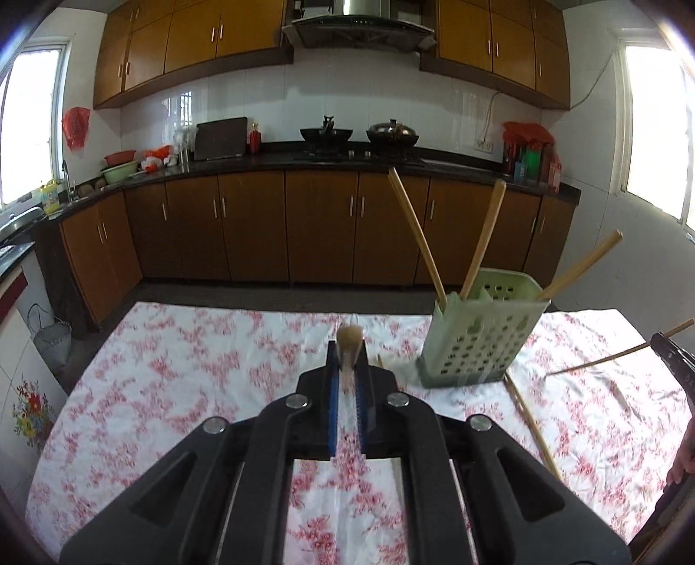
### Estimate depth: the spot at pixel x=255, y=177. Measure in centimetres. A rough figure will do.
122

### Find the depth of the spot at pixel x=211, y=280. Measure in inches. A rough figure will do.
63

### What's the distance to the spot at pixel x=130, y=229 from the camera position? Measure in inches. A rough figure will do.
52

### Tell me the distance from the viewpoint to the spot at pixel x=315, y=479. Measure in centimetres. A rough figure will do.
20

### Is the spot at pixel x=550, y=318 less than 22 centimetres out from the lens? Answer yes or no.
no

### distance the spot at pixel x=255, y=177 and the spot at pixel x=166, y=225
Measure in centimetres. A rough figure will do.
66

